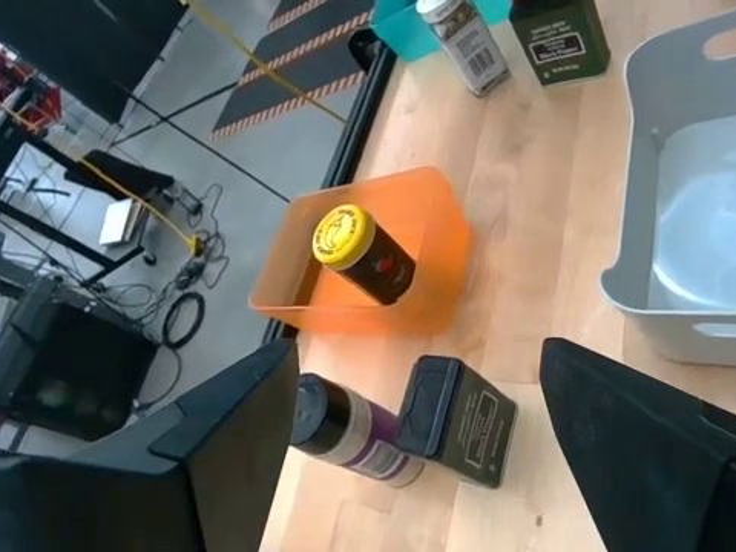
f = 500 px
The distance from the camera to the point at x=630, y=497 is 7 cm.
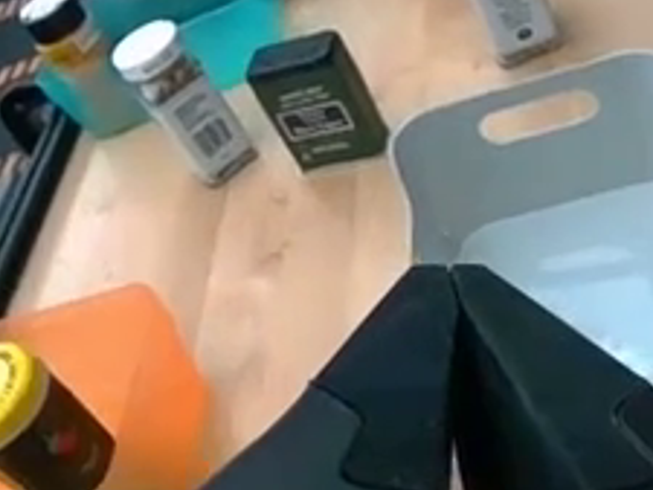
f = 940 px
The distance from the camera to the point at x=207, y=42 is 69 cm.
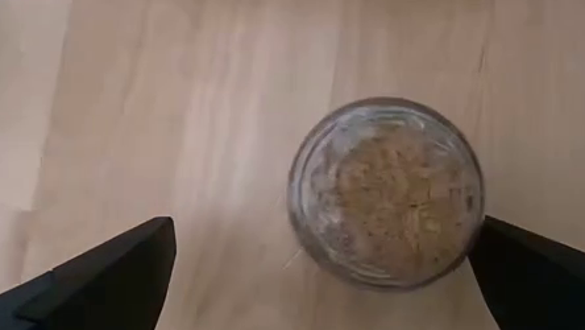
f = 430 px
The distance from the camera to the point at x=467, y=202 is 8 cm.
